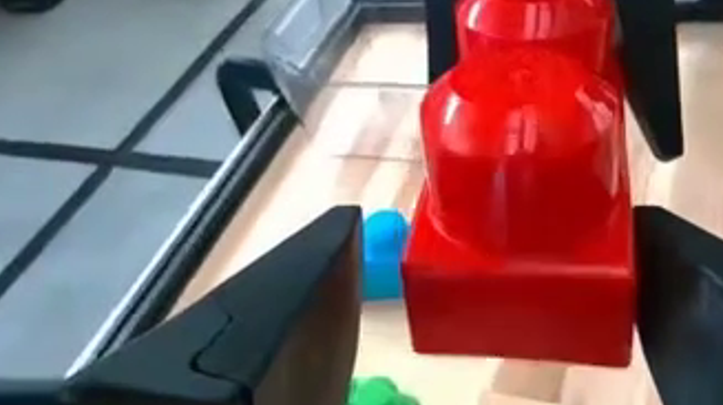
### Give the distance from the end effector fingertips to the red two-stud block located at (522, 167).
Distance is 2.5 centimetres.

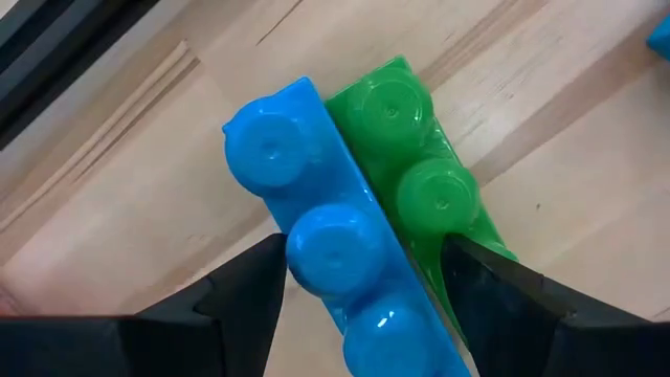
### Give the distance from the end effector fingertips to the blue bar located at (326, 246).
Distance is 3.3 centimetres.

